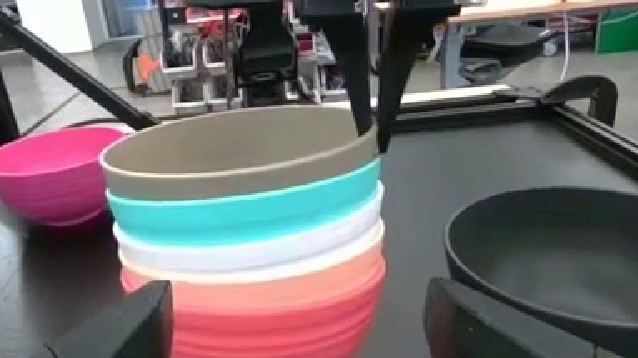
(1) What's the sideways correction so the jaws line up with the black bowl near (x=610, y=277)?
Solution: 21.8 cm to the right or so.
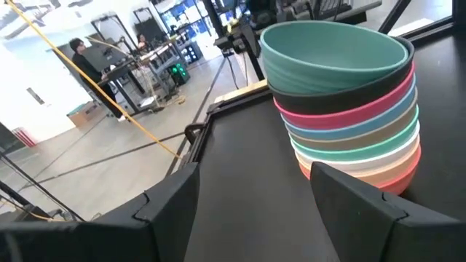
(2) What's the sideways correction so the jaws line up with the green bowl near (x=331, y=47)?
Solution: 11.3 cm to the right or so.
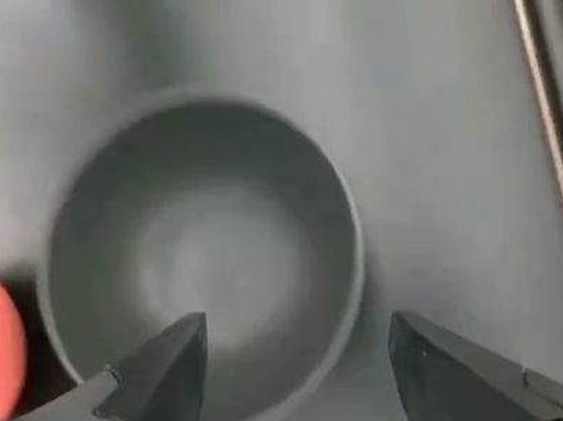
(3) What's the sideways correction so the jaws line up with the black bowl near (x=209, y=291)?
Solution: 3.5 cm to the left or so.
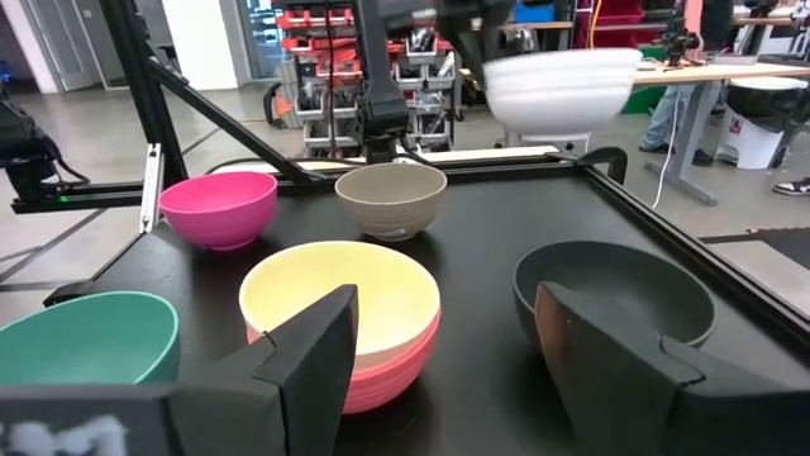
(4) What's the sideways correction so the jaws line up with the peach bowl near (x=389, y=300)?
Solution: 2.5 cm to the left or so.
